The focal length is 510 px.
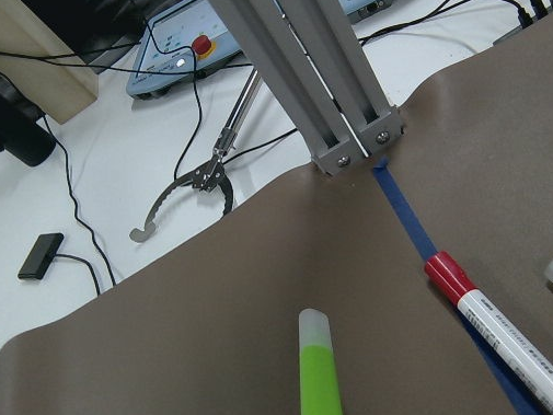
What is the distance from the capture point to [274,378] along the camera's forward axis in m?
0.310

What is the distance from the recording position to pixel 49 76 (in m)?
0.912

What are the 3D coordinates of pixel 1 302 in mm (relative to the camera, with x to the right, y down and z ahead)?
(-393, 137, 726)

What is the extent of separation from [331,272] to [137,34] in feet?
3.024

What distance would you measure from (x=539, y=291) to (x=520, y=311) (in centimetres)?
1.4

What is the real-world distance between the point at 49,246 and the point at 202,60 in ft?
1.146

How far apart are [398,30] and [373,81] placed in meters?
0.325

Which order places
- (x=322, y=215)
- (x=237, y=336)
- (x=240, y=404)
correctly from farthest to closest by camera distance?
1. (x=322, y=215)
2. (x=237, y=336)
3. (x=240, y=404)

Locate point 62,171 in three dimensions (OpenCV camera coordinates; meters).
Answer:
(-0.361, -0.061, 0.863)

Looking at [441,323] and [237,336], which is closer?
[441,323]

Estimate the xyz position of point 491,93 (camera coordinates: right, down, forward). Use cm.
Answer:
(14.9, -7.9, 35.1)

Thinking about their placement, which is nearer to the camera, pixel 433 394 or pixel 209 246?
pixel 433 394

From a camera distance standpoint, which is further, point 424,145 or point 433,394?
point 424,145

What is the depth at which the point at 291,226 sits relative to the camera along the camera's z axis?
37.5 centimetres

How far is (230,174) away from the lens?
0.626m

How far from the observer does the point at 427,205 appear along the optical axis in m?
0.326

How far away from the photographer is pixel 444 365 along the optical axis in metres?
0.263

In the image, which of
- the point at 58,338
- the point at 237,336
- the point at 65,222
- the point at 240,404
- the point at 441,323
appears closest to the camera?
the point at 441,323

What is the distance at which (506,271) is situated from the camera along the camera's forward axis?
10.84 inches

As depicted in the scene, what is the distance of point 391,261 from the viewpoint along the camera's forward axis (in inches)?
12.44

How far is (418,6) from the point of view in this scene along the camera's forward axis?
623mm

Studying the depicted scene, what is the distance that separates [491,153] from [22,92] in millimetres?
856

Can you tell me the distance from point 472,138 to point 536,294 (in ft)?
0.395
